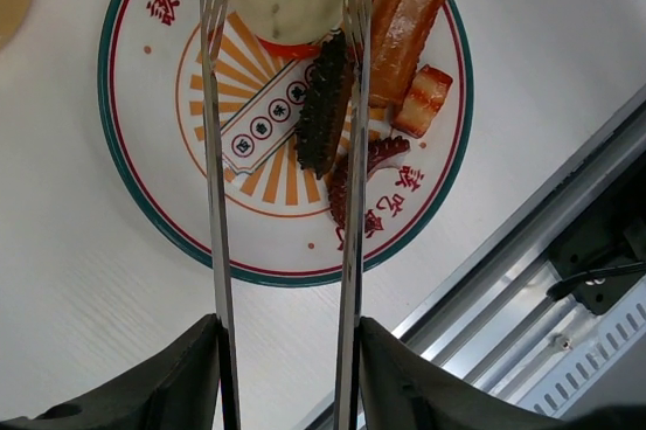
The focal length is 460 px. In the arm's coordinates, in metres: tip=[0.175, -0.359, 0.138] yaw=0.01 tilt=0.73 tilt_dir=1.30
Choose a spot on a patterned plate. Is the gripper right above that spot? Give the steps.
Patterned plate: pixel (286, 240)
Where the gripper would land: (246, 274)
Gap right in the picture: about 0.024 m
Gap up in the picture: about 0.017 m
Picture right, in the arm's axes = (cos(yaw), sin(yaw)) = (cos(0.01), sin(0.01)) = (1.000, 0.010)
Picture up, in the arm's axes = (-sin(yaw), cos(yaw)) = (-0.010, 1.000)
Move = gap right * picture right + gap up * picture up = 0.024 * (1.000, 0.010) + 0.017 * (-0.010, 1.000) = (0.024, 0.017) m
Target = tip + move = (0.175, -0.359) + (0.024, 0.017) = (0.199, -0.342) m
Distance to move = sqrt(0.024^2 + 0.017^2) = 0.029 m
Lined up (within 0.02 m)? 0.029 >= 0.02, so no
